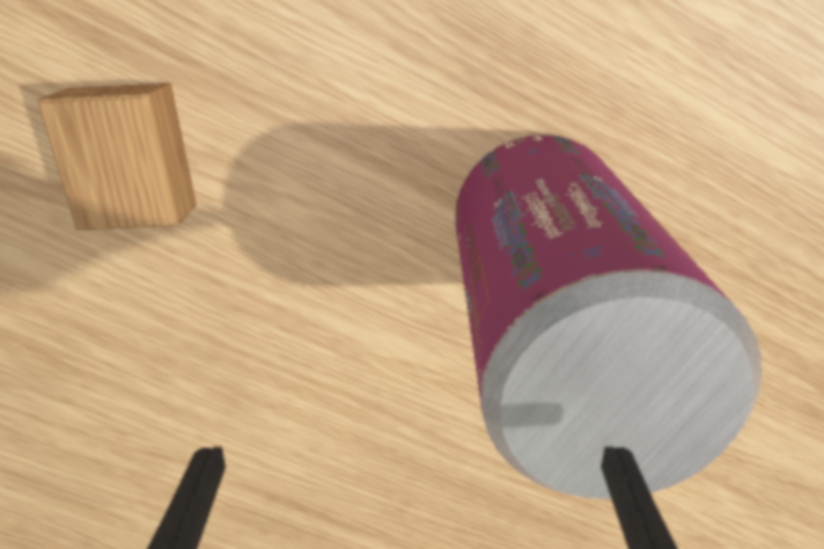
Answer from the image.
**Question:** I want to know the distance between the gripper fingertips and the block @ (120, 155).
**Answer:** 0.155 m

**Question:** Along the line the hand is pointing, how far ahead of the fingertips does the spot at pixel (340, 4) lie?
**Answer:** 0.139 m

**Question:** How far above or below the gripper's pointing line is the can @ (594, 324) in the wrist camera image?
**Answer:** 0.023 m up

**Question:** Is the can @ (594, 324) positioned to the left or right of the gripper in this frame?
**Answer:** Right

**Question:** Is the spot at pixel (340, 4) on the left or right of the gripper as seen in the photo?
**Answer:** Left

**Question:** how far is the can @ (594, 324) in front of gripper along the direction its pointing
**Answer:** 0.015 m

